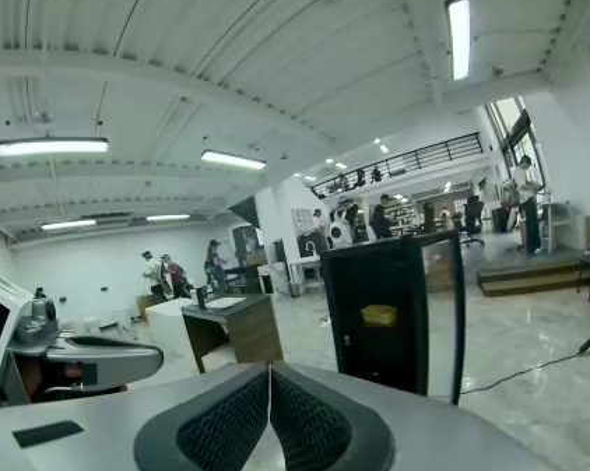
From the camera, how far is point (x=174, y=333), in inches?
Roughly 93.2 inches.

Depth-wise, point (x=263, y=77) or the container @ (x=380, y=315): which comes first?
It's the container @ (x=380, y=315).

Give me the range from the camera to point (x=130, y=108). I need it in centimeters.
Depth: 170.3 centimeters.

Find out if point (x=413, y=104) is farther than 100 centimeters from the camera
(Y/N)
Y.

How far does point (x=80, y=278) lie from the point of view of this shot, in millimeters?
Somewhere near 3532 millimeters.

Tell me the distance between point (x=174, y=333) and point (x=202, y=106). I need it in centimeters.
Around 289.5 centimeters.

